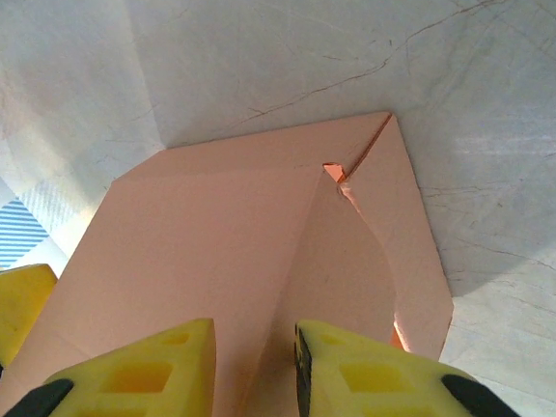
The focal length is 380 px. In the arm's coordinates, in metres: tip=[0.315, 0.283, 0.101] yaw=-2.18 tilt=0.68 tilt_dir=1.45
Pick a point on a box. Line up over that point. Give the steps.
Box: at (263, 232)
Spot straight below the gripper: (258, 333)
Gap right in the picture ≈ -0.015 m
Gap up in the picture ≈ 0.003 m
Picture right, in the arm's axes = (cos(yaw), sin(yaw)) = (cos(-2.18), sin(-2.18)) = (-0.572, -0.820)
Picture up, in the arm's axes = (-sin(yaw), cos(yaw)) = (0.820, -0.572)
Move = gap right * picture right + gap up * picture up = -0.015 * (-0.572, -0.820) + 0.003 * (0.820, -0.572) = (0.011, 0.011) m
New position = tip + move = (0.315, 0.283) + (0.011, 0.011) = (0.326, 0.294) m
Distance to move = sqrt(0.011^2 + 0.011^2) = 0.016 m
Lined up before the move (within 0.02 m)? 0.016 < 0.02, so yes
